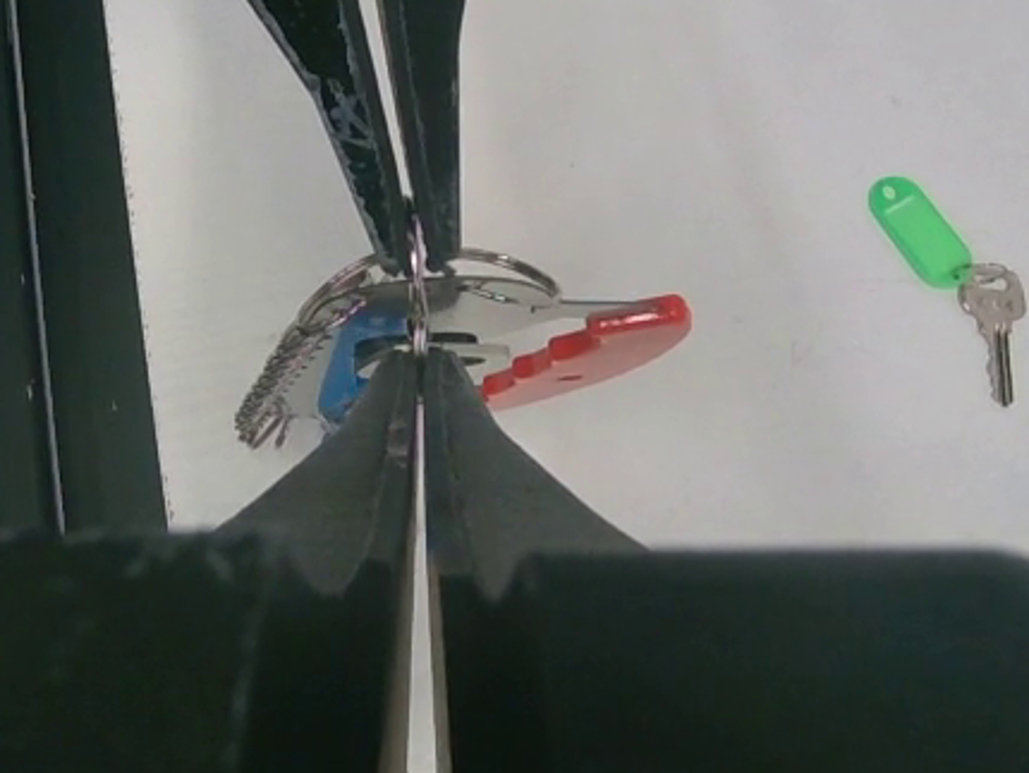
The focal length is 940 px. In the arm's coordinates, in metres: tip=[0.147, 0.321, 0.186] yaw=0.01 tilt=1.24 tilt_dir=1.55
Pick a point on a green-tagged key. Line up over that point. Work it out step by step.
Green-tagged key: at (900, 207)
Where the gripper would land: (386, 497)
Gap right in the image ~ 0.196 m
Gap up in the image ~ 0.108 m
Image right, in the arm's axes = (cos(yaw), sin(yaw)) = (cos(0.01), sin(0.01)) = (1.000, 0.010)
Image up, in the arm's axes = (-sin(yaw), cos(yaw)) = (-0.010, 1.000)
Move = gap right * image right + gap up * image up = 0.196 * (1.000, 0.010) + 0.108 * (-0.010, 1.000) = (0.195, 0.110) m
New position = tip + move = (0.147, 0.321) + (0.195, 0.110) = (0.342, 0.431) m
Length of the move = sqrt(0.195**2 + 0.110**2) = 0.224 m
Already lined up (within 0.02 m)? 0.224 >= 0.02, so no
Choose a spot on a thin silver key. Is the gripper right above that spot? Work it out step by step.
Thin silver key: at (991, 300)
Where the gripper would land: (386, 497)
Gap right in the image ~ 0.227 m
Gap up in the image ~ 0.072 m
Image right, in the arm's axes = (cos(yaw), sin(yaw)) = (cos(0.01), sin(0.01)) = (1.000, 0.010)
Image up, in the arm's axes = (-sin(yaw), cos(yaw)) = (-0.010, 1.000)
Move = gap right * image right + gap up * image up = 0.227 * (1.000, 0.010) + 0.072 * (-0.010, 1.000) = (0.226, 0.074) m
New position = tip + move = (0.147, 0.321) + (0.226, 0.074) = (0.373, 0.395) m
Length of the move = sqrt(0.226**2 + 0.074**2) = 0.238 m
Lined up (within 0.02 m)? 0.238 >= 0.02, so no
